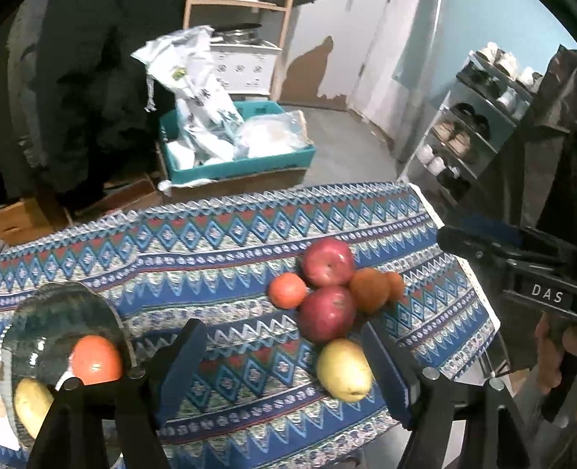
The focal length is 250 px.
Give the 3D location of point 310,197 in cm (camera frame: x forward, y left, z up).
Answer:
(43.7, -3.9, 6.5)

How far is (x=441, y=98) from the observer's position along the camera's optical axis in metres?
1.116

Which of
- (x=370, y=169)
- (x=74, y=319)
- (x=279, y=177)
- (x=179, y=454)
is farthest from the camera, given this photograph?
(x=370, y=169)

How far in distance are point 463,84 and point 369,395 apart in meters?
1.295

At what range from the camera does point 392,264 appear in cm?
42.1

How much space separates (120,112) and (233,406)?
0.622m

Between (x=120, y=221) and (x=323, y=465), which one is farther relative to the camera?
(x=120, y=221)

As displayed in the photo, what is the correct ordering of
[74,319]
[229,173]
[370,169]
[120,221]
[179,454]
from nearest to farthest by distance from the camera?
1. [179,454]
2. [74,319]
3. [120,221]
4. [229,173]
5. [370,169]

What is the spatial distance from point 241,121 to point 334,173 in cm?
67.7

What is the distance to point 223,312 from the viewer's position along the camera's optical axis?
290 mm

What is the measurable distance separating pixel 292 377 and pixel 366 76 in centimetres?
195.4

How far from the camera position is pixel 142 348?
21.9cm

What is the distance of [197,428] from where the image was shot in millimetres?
183

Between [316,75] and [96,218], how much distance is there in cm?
158.1

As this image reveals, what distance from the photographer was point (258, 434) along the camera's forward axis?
204 millimetres

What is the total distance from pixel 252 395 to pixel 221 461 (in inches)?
3.42

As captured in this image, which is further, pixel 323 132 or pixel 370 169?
pixel 323 132

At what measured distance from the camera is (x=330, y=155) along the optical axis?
4.261 ft

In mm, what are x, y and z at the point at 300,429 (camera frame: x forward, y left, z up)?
(216, -15, -215)

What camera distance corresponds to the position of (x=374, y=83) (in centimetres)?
152.6

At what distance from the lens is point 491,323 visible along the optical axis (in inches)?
14.01

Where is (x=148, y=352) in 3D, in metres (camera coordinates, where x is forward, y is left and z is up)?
(0.218, 0.152, -0.125)

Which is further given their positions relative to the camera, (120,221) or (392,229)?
(392,229)
